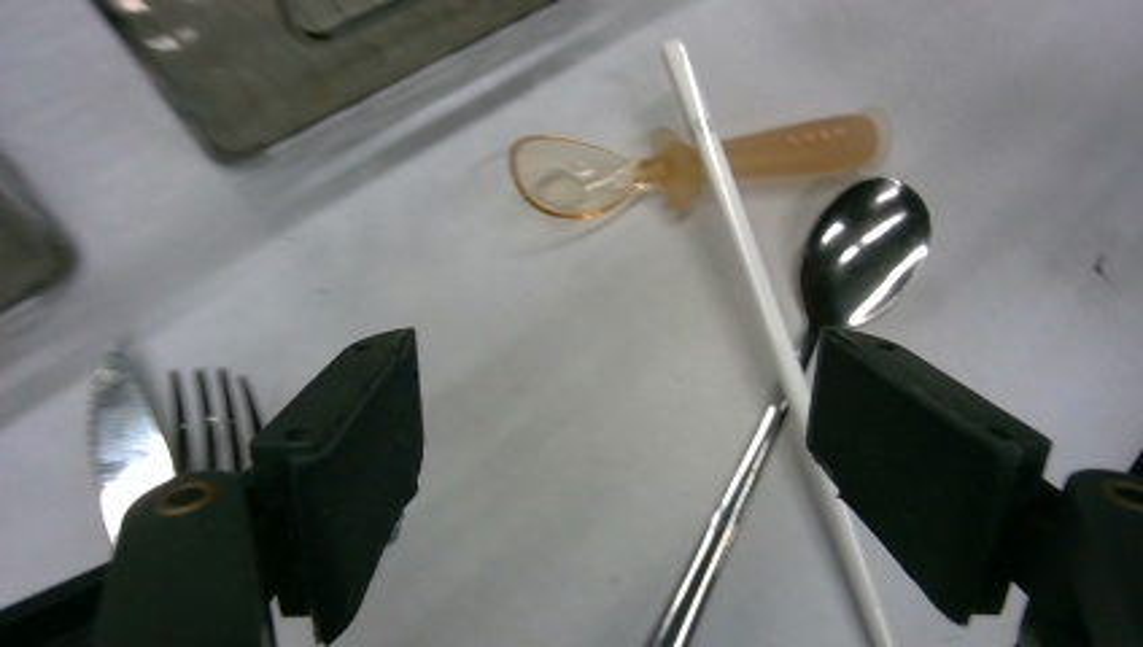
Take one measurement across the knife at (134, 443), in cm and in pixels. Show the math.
Actual size: about 1.7 cm
Opposite edges: (90, 453), (163, 437)
Size in pixels = sqrt((163 - 90)^2 + (453 - 437)^2) = 75 px
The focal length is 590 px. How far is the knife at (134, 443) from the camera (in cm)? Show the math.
Depth = focal length * actual size / size in pixels = 590 * 1.7 / 75 = 13.4 cm
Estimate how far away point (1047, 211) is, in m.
0.216
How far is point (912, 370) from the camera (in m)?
0.083
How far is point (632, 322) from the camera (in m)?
0.176
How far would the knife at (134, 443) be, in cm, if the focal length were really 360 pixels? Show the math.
Depth = focal length * actual size / size in pixels = 360 * 1.7 / 75 = 8.2 cm
